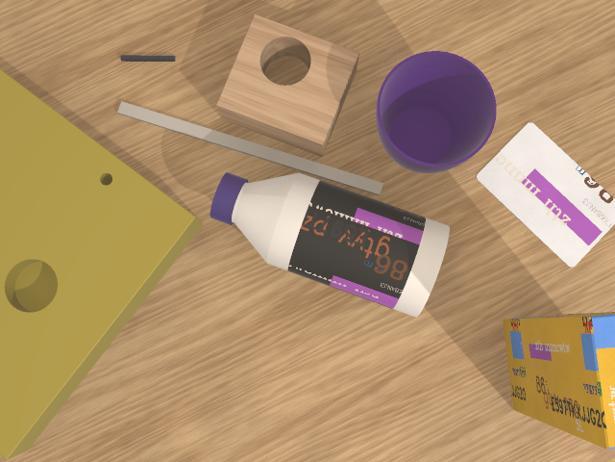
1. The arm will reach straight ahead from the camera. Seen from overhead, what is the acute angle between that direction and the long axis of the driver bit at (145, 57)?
87 degrees
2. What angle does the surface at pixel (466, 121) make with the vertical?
15 degrees
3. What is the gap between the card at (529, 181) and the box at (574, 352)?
3cm
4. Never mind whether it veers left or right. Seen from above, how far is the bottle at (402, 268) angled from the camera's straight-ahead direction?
67 degrees
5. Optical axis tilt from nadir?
8 degrees
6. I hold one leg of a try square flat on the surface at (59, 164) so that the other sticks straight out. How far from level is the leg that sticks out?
90 degrees
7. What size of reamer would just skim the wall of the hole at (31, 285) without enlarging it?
3cm
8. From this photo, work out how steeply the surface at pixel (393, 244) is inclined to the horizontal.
6 degrees
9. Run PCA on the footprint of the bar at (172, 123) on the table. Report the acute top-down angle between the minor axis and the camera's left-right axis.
69 degrees
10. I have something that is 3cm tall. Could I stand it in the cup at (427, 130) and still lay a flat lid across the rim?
Yes
